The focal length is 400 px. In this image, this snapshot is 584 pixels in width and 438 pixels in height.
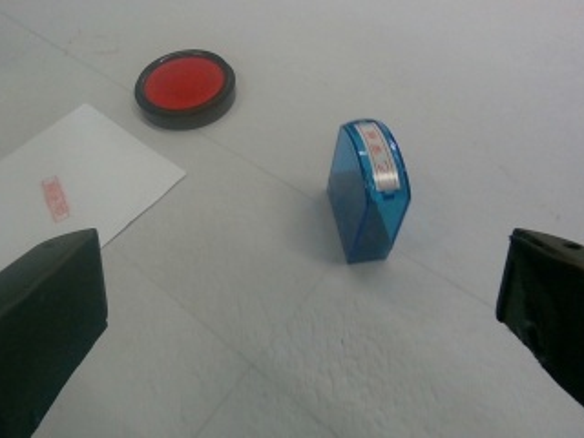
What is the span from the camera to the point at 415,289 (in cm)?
20.1

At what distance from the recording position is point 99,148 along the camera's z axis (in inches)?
9.85

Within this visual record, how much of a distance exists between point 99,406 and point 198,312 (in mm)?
58

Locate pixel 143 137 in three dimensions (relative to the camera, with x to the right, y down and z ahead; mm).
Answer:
(-98, -54, 255)

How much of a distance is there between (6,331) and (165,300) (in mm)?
144

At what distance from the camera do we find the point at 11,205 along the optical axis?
226 millimetres

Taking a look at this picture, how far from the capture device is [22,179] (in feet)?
0.773

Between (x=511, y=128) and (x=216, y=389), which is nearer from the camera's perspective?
(x=216, y=389)

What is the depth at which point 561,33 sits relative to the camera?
12.31 inches

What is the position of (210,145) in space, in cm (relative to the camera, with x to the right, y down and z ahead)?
(-5.2, -4.7, 25.2)

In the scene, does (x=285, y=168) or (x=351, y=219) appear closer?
(x=351, y=219)

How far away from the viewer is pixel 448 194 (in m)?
0.232

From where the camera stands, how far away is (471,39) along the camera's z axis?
0.310 metres

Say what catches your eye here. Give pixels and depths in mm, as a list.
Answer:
- blue stamp (371, 192): 168 mm

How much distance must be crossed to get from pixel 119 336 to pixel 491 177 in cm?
22.1

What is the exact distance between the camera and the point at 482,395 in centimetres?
17.5

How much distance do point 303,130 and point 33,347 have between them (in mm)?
218

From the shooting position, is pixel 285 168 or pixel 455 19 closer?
pixel 285 168
